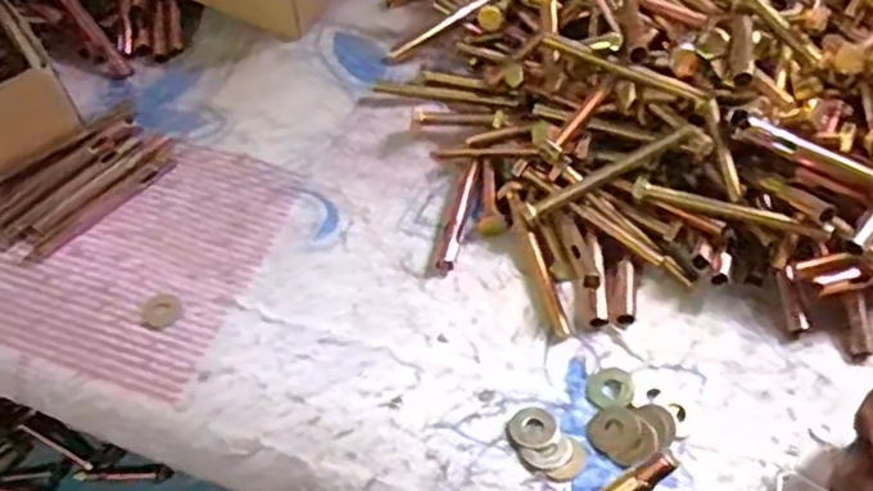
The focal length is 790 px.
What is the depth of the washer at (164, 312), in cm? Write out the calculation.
Endpoints: (140, 312), (183, 312)
Real span: about 2.5 cm
Apparent span = 183 - 140 = 43 px
Depth = focal length * real span / apparent span = 790 * 2.5 / 43 = 45.9 cm
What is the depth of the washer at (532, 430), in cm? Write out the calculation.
Endpoints: (505, 428), (558, 428)
Real span: about 2.7 cm
Apparent span = 558 - 505 = 53 px
Depth = focal length * real span / apparent span = 790 * 2.7 / 53 = 40.2 cm
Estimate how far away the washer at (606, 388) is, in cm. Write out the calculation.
Endpoints: (585, 388), (634, 388)
Real span: about 2.6 cm
Apparent span = 634 - 585 = 49 px
Depth = focal length * real span / apparent span = 790 * 2.6 / 49 = 41.9 cm
